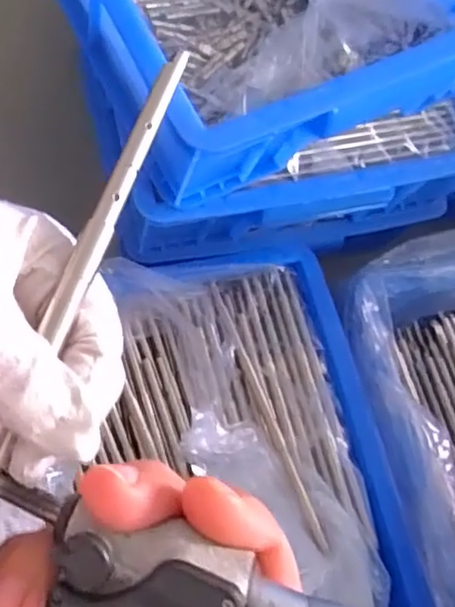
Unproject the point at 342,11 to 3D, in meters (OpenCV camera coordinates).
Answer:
(0.086, -0.217, 0.427)

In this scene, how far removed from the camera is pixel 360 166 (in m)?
0.472

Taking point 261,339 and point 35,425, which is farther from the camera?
point 261,339

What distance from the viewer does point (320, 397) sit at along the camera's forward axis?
0.506 metres

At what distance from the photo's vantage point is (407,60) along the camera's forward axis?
0.347 m

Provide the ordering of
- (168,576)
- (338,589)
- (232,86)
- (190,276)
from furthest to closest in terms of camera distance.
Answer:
(190,276) > (338,589) > (232,86) > (168,576)

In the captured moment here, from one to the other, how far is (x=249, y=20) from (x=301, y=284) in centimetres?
23.1

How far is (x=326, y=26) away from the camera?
42.4 centimetres

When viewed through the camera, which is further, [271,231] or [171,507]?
[271,231]

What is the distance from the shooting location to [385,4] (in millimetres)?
443

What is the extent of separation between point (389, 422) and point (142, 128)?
39.3 centimetres

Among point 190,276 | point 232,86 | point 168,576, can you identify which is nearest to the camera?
point 168,576

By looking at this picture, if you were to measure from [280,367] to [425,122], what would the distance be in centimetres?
23.3

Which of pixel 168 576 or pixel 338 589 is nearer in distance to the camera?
pixel 168 576

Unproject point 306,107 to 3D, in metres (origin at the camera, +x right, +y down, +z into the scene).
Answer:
(0.045, -0.114, 0.337)

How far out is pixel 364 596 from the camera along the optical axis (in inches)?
18.33

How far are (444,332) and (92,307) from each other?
1.644ft

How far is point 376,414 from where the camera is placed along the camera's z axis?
0.523m

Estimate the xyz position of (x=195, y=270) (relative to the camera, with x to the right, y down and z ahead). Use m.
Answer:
(-0.029, -0.031, 0.522)

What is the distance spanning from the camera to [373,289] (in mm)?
542

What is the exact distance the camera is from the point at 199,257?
52.3 cm

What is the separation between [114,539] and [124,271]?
1.126 feet

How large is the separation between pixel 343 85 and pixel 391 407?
0.913ft
